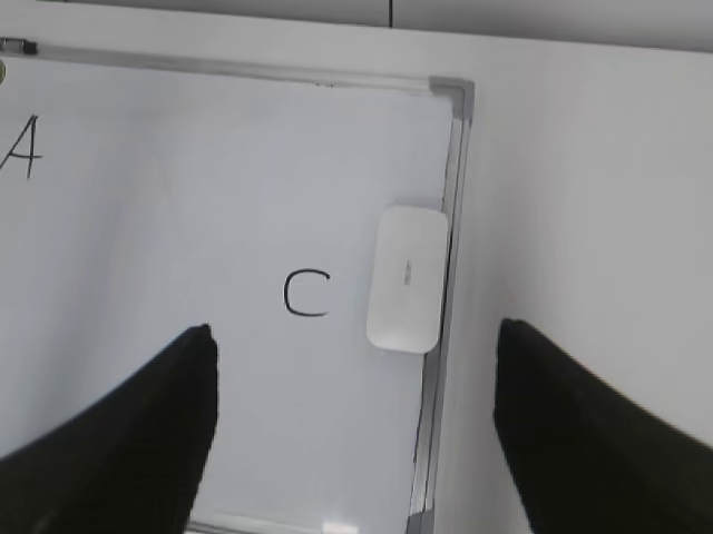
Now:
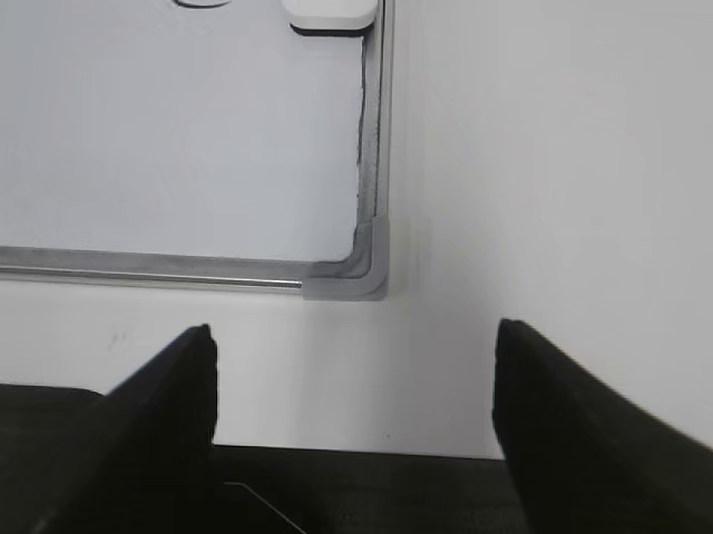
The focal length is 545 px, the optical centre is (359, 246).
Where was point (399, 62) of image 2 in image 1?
[450, 373]
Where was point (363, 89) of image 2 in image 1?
[421, 401]
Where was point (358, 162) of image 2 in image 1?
[413, 461]
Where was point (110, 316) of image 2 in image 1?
out of view
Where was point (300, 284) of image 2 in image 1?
out of view
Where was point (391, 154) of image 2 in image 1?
[439, 454]
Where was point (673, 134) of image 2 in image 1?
hidden
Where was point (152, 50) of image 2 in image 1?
[269, 351]
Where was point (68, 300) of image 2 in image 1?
out of view
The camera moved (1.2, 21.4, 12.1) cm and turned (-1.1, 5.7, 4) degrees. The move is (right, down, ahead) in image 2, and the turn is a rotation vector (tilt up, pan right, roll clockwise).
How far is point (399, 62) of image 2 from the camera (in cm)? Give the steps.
Same point in image 1: (450, 373)
Lens distortion: small
With the camera's turn undone = (450, 373) rotated by (1.1, -5.7, -4) degrees = (403, 356)
Parallax in y = 356 - 62 = 294 px
Pixels from centre = 356 - 246 = 110 px
Depth = (focal length * move down - pixels from centre * move ahead) / parallax = (545 * 21.4 - 110 * 12.1) / 294 = (11663 - 1331) / 294 = 10332 / 294 = 35.1 cm
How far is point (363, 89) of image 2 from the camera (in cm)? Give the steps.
Same point in image 1: (421, 401)
Lens distortion: small
With the camera's turn undone = (421, 401) rotated by (1.1, -5.7, -4) degrees = (377, 386)
Parallax in y = 386 - 89 = 297 px
Pixels from centre = 386 - 246 = 140 px
Depth = (focal length * move down - pixels from centre * move ahead) / parallax = (545 * 21.4 - 140 * 12.1) / 297 = (11663 - 1694) / 297 = 9969 / 297 = 33.6 cm
